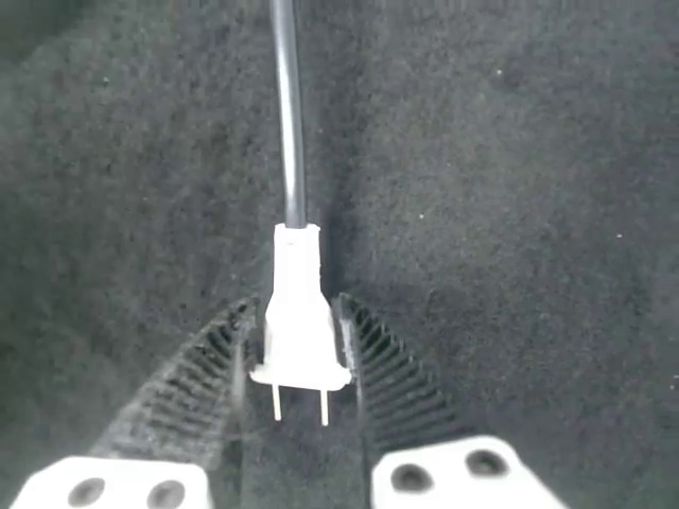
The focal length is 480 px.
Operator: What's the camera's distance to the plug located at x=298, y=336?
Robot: 4 inches
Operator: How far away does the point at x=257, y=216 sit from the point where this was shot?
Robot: 5 inches
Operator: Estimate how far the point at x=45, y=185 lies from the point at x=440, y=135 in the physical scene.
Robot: 4 inches
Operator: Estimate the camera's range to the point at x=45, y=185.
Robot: 5 inches
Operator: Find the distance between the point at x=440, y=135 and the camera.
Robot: 5 inches
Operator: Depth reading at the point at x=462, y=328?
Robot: 5 inches
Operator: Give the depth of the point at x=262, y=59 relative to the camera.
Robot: 5 inches
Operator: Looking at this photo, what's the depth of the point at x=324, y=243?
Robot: 5 inches
